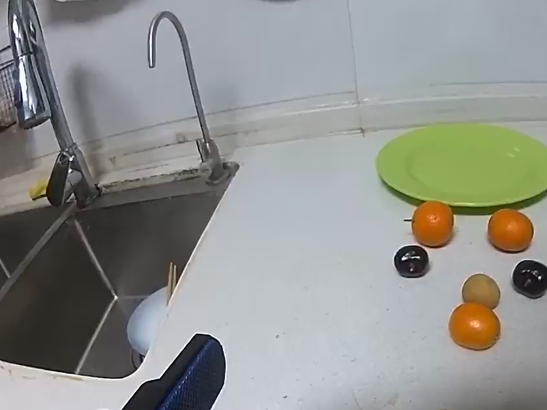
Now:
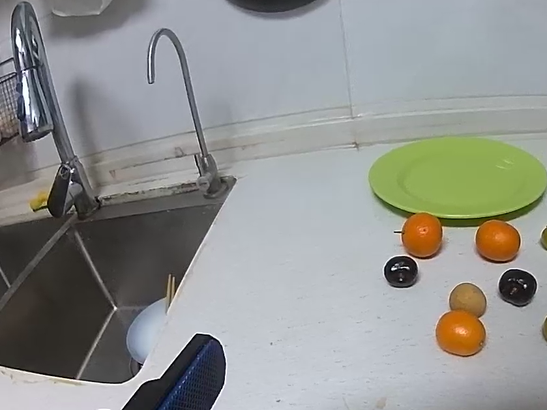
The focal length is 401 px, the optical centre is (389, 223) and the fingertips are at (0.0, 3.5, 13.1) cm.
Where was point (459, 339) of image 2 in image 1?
[472, 332]
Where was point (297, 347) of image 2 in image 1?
[303, 340]
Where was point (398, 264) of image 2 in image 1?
[408, 253]
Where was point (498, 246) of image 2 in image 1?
[511, 236]
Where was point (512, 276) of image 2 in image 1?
[526, 267]
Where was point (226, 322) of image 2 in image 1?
[229, 314]
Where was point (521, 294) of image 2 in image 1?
[535, 286]
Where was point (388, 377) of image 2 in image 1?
[398, 372]
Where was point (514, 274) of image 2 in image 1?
[528, 265]
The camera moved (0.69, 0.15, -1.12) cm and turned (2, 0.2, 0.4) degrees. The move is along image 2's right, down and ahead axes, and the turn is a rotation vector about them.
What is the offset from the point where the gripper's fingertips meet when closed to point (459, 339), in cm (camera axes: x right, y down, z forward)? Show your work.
In image 1: (472, 332)
Lens distortion: too large to triangulate
Estimated depth ≈ 25.9 cm
Right of the camera ≈ 4.7 cm
Down from the camera ≈ 7.8 cm
From the fingertips = (right, down, depth) − fingertips = (4.7, 7.8, 25.9) − (0.0, 3.5, 13.1) = (4.7, 4.3, 12.8) cm
Between the fingers? no
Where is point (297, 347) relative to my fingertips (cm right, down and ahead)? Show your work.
In image 1: (303, 340)
Lens distortion: small
With the camera's turn undone = (303, 340) rotated by (-2, -0.2, -0.4) degrees = (301, 356)
Shift in y = 356 − 347 = 9 px, too small to triangulate
Estimated depth ≈ 28.8 cm
Right of the camera ≈ -7.0 cm
Down from the camera ≈ 9.3 cm
From the fingertips = (right, down, depth) − fingertips = (-7.0, 9.3, 28.8) − (0.0, 3.5, 13.1) = (-7.0, 5.8, 15.7) cm
Between the fingers? no
